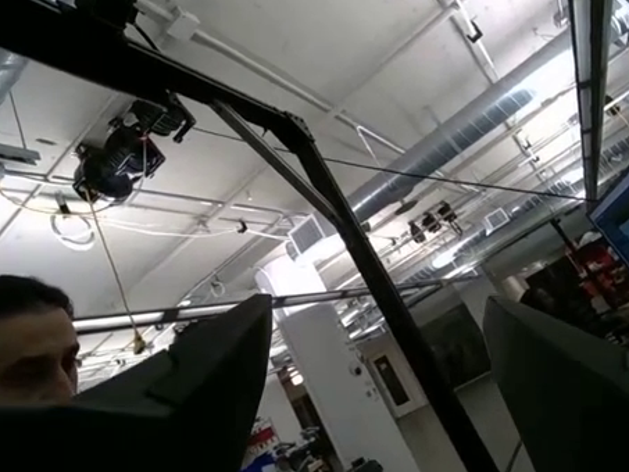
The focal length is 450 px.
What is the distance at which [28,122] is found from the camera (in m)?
2.34

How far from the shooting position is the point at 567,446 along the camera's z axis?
0.07 metres

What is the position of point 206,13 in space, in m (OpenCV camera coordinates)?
(-0.539, -1.114, 2.263)

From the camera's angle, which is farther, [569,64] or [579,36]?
[569,64]

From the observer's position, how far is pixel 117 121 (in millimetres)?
2531

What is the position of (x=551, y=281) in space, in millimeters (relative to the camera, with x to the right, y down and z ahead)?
(2812, 535, 5173)

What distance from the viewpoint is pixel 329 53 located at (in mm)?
2846

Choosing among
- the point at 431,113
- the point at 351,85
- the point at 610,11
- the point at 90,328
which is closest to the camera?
the point at 610,11

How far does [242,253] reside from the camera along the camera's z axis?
479.6 centimetres

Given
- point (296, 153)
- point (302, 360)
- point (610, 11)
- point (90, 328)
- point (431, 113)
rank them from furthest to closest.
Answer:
point (302, 360) → point (431, 113) → point (90, 328) → point (610, 11) → point (296, 153)

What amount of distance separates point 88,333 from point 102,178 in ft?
3.05

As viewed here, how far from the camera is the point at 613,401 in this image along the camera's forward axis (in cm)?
6.1

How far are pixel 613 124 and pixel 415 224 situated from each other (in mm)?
2520

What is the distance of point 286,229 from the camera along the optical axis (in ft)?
15.44

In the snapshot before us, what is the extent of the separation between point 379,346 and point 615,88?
380.8cm

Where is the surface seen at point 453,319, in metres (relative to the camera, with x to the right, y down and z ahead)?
(1.813, 1.095, 5.778)

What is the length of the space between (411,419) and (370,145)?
131.77 inches

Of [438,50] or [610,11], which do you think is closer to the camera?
[610,11]

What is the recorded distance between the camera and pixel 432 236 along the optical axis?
5.94m

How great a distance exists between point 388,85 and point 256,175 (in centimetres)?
125.3

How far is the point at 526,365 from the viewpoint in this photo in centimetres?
8.4

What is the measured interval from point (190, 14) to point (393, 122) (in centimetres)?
207.2

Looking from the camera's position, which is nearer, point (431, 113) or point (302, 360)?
point (431, 113)
